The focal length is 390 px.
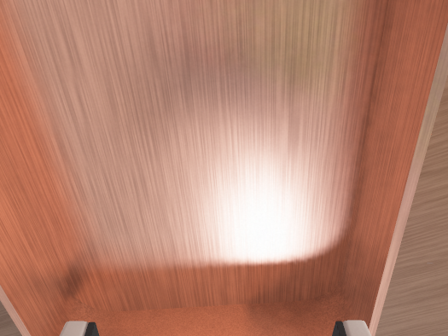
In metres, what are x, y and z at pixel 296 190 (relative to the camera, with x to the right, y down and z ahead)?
(0.033, 0.010, 0.175)

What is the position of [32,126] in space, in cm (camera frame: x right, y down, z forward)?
(-7.6, -1.6, 15.4)

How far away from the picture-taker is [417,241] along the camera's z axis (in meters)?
0.200

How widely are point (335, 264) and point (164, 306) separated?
99mm

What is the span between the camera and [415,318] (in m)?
0.239

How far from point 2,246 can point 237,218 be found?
9.9 cm

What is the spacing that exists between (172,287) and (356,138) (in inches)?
4.95

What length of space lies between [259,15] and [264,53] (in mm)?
13

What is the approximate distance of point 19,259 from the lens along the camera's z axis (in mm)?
164

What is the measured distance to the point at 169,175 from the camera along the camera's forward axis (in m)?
0.169

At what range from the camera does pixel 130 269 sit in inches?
7.98

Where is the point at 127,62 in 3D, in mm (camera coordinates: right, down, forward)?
(-35, -38, 140)

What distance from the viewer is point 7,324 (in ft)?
0.763

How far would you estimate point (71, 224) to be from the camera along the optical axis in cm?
18.4

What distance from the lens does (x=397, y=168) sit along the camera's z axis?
132mm

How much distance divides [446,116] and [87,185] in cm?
15.5

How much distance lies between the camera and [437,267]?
0.697 feet
